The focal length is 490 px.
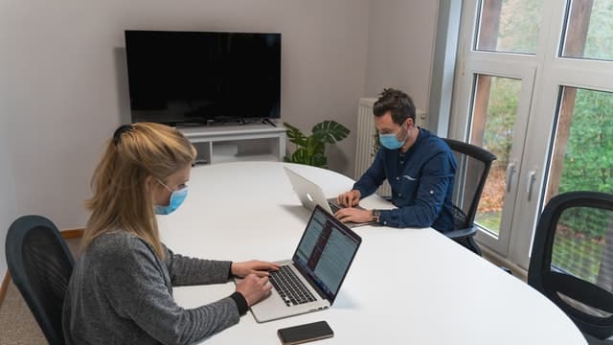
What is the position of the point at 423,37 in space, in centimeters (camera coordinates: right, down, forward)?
(81, -93, 335)

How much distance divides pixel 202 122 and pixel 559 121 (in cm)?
241

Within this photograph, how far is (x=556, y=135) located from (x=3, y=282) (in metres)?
3.18

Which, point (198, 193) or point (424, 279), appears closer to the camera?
point (424, 279)

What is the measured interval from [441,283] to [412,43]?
241 centimetres

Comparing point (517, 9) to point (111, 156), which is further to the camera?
point (517, 9)

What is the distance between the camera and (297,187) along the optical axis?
6.77 feet

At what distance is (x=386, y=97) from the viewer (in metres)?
2.10

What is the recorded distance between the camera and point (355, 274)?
151 centimetres

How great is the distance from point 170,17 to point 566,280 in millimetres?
3016

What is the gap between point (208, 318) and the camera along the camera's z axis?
3.88 feet

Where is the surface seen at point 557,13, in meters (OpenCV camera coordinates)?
(1.27, -0.80, 2.46)

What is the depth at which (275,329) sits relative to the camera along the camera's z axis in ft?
3.98

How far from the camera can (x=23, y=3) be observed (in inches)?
123

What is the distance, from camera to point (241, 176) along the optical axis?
253 cm

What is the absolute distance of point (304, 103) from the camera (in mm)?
4074

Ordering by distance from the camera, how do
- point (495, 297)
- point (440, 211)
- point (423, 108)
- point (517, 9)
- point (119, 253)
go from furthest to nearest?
point (423, 108) → point (517, 9) → point (440, 211) → point (495, 297) → point (119, 253)

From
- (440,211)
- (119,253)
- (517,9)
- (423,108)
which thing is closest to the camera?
(119,253)

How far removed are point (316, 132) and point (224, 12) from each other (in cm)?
115

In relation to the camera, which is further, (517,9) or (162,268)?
(517,9)

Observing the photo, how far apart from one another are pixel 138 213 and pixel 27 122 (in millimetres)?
2673

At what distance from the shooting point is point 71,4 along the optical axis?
3.26 metres

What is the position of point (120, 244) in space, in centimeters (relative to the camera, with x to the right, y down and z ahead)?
(-42, 16, 109)
